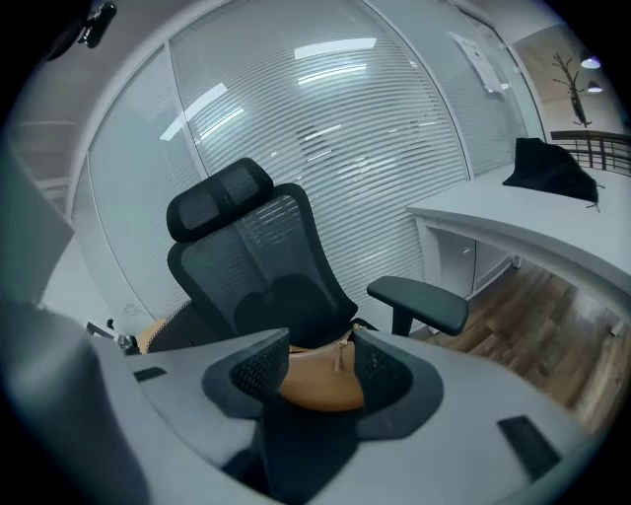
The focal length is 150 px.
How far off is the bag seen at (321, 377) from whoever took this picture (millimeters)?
231 millimeters
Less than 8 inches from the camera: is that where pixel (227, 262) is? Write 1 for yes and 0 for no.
0
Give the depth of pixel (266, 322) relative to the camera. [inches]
17.6 inches
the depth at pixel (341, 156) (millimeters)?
460 millimeters
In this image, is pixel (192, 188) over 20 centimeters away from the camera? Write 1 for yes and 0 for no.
1
